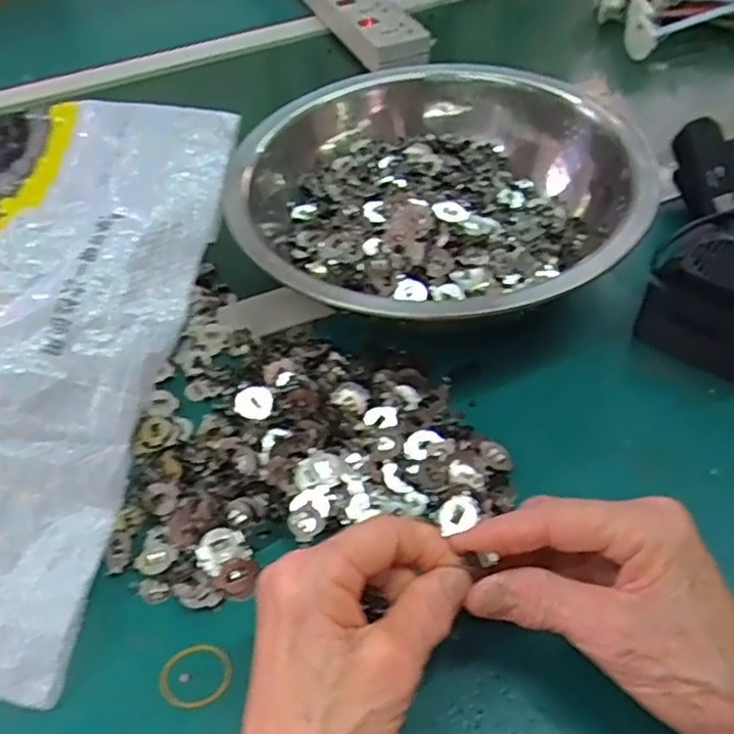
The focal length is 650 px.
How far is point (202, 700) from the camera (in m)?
0.291
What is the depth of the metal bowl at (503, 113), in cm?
43.7
